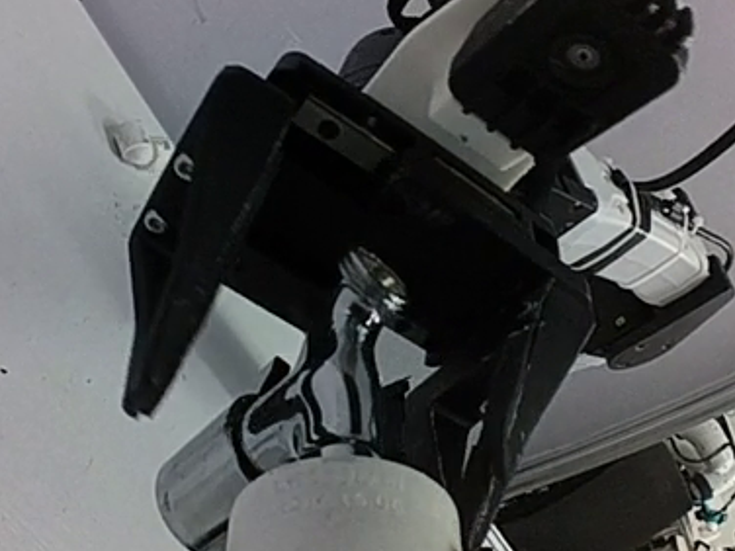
**Question:** Can you tell how far the spot at pixel x=270, y=131 is from the camera (centimetres)? No need to be exact.
**Answer:** Roughly 16cm.

**Question:** Order the spot at pixel x=405, y=170 and the spot at pixel x=667, y=24 by distance to the camera: which is closest?
**Answer:** The spot at pixel x=667, y=24.

**Question:** From this vantage point, how far off is the spot at pixel x=145, y=77 (centimetres)? No need to be exact.
**Answer:** Roughly 76cm.

**Question:** Need depth of the spot at pixel x=440, y=415 from the camera. In centimetres, please. No need to be exact.
**Answer:** Roughly 19cm.

